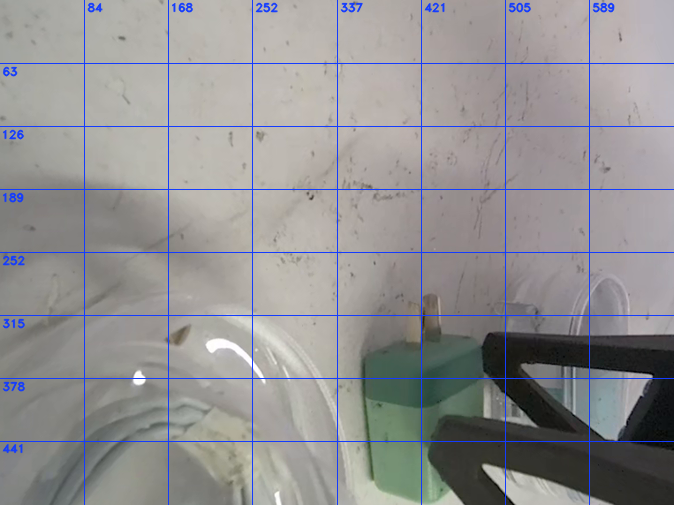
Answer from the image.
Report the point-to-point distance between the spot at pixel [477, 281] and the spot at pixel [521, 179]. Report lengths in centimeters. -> 6.4
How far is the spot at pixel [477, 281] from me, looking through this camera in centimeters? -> 26.6
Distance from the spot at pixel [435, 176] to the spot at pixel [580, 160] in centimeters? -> 16.5
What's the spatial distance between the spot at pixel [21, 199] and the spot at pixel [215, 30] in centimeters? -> 6.7
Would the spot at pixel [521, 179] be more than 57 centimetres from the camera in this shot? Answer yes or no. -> No
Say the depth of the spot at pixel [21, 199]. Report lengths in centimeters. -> 12.2
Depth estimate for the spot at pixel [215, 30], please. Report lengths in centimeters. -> 16.1
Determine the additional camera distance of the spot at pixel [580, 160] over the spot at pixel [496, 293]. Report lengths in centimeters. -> 8.5
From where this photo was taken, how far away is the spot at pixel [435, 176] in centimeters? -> 24.0
